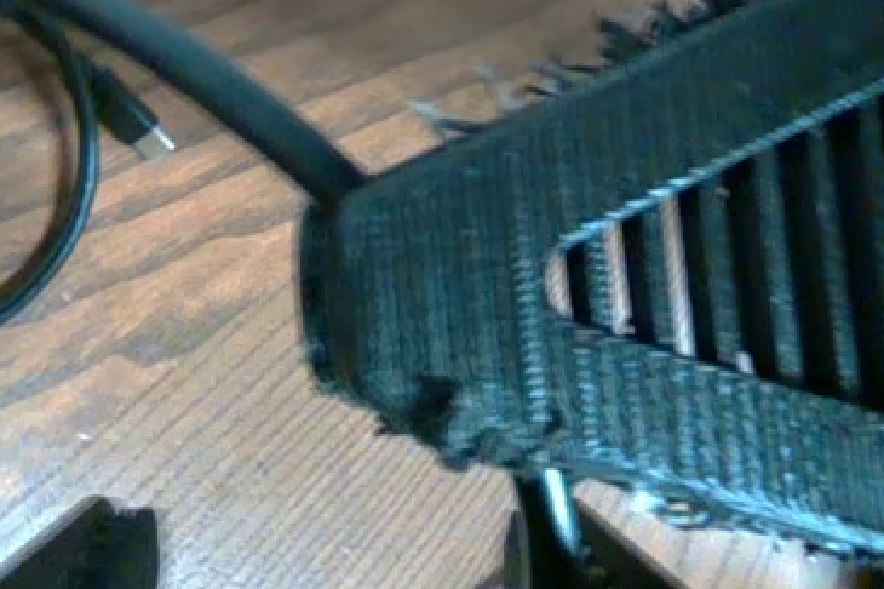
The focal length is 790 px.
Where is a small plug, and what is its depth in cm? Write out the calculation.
Pixel: (131, 122)
Edges: (89, 80), (163, 153)
Apparent span = √((163 − 89)² + (153 − 80)²) = 104 px
Real span ≈ 2.5 cm
Depth = focal length × real span / apparent span = 790 × 2.5 / 104 = 19.0 cm
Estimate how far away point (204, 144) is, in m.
0.208
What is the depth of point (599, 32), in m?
0.363
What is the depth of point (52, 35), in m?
0.184
